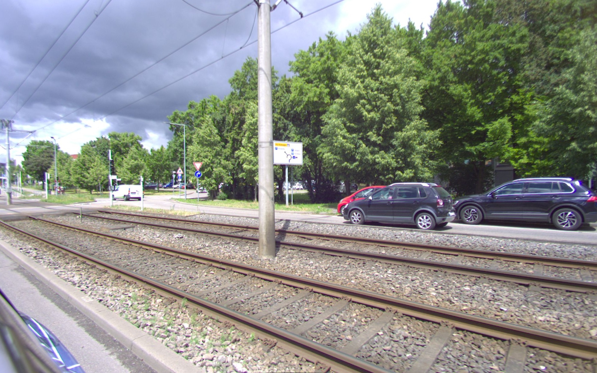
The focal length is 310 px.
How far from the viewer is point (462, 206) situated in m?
9.05

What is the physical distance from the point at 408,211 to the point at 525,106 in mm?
13482

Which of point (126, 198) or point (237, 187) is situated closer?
point (126, 198)

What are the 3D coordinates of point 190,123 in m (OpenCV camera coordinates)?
(-13.74, -8.04, 41.22)

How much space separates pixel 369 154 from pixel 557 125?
811 centimetres

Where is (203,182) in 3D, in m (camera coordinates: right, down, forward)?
(-8.86, -0.26, 30.30)

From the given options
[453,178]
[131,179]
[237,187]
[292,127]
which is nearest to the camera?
[453,178]

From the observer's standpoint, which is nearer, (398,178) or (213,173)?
(398,178)

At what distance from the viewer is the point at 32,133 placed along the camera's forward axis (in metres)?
31.5

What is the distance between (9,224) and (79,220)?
9.84ft

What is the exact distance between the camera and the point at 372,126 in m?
16.5

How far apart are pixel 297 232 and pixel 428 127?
34.0 feet

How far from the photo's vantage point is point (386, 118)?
16298 mm

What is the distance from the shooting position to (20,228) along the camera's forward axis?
13.1 meters

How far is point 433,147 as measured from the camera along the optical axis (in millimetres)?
15931

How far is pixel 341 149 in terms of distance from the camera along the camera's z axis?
1661 centimetres

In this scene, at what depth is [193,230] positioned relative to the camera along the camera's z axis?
10.6m

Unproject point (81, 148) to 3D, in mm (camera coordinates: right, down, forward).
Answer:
(-39358, -6680, 57620)

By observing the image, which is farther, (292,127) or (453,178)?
(292,127)

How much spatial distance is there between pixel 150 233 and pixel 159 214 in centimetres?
649

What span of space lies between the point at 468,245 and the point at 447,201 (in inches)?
91.8

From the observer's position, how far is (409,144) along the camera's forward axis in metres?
17.8

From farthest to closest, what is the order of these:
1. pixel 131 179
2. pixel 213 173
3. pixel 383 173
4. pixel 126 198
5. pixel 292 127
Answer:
pixel 131 179 > pixel 126 198 > pixel 213 173 > pixel 292 127 > pixel 383 173
